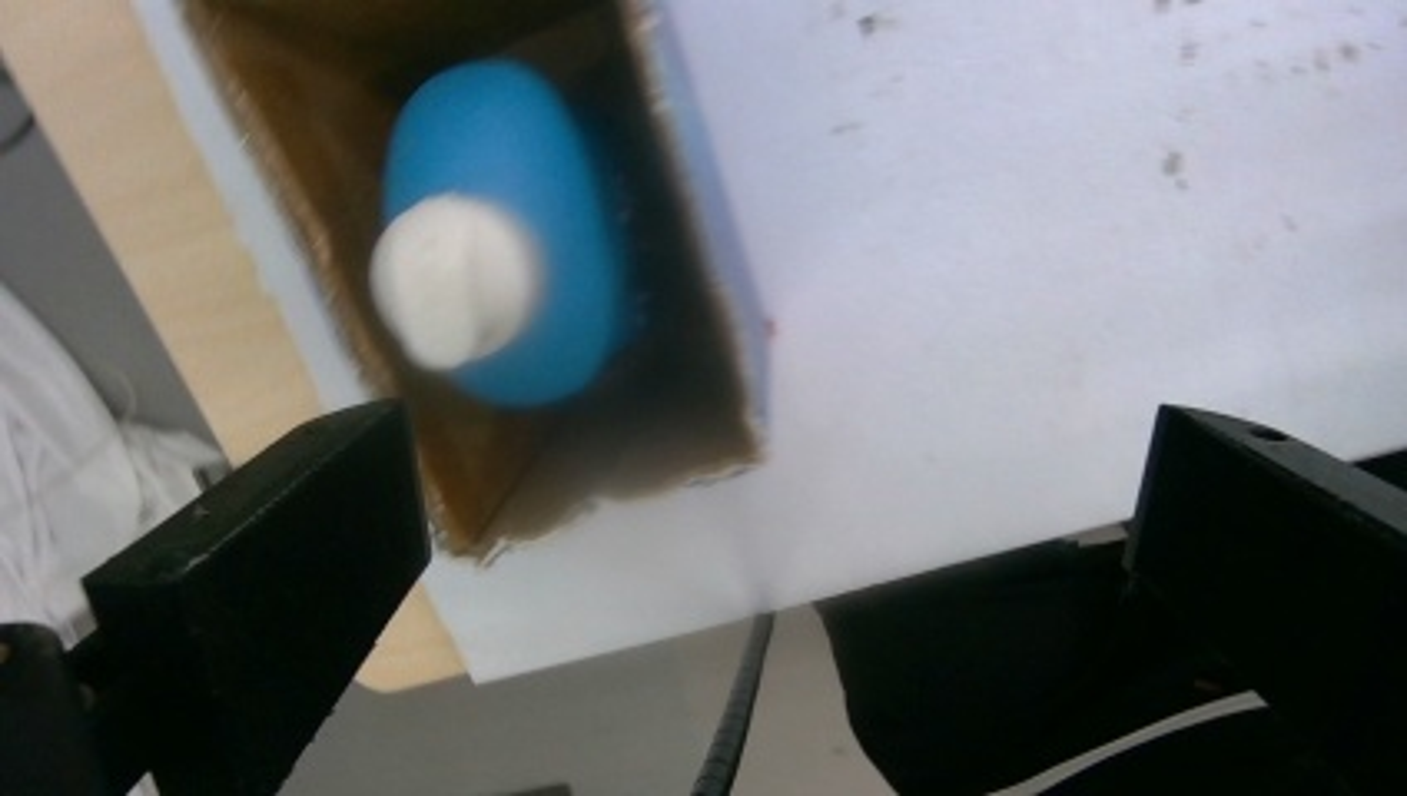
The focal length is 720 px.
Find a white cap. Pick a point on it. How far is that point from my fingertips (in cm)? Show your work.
Where the fingertips would meet: at (769, 439), depth ≈ 11.2 cm
White cap: at (456, 280), depth ≈ 13.5 cm
Ahead = object depth - fingertip depth = 13.5 - 11.2 = 2.3 cm
Right of the fingertips ≈ -5.7 cm
Down from the fingertips ≈ -2.9 cm
Distance = sqrt(ahead^2 + right^2 + down^2) = sqrt(2.3^2 + (-5.7)^2 + (-2.9)^2) = 6.8 cm
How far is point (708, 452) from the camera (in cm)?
19.0
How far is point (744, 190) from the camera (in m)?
0.32
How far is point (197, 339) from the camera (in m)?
0.37
